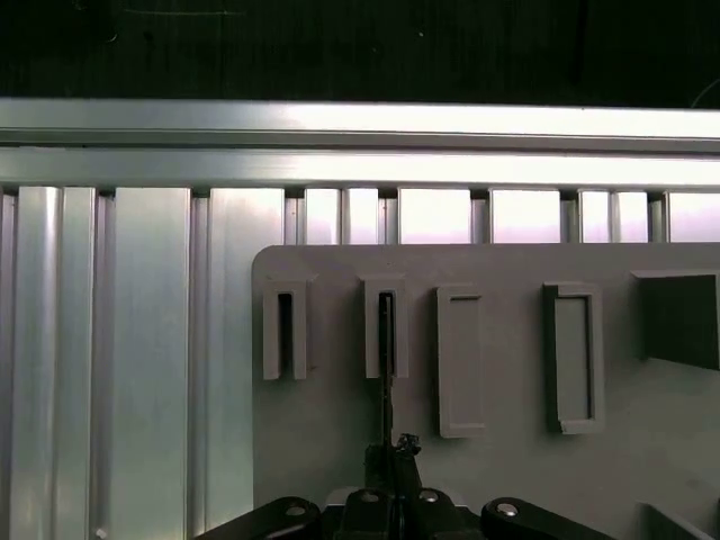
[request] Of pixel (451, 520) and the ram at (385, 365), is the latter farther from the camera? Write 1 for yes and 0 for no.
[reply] 1
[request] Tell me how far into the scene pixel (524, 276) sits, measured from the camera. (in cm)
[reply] 18.4 cm
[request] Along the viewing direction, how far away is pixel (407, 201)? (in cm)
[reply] 18.8 cm
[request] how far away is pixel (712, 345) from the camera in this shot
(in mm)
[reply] 150 mm
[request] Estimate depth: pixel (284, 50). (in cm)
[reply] 99.4 cm
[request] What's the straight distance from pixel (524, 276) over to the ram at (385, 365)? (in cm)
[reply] 7.0 cm
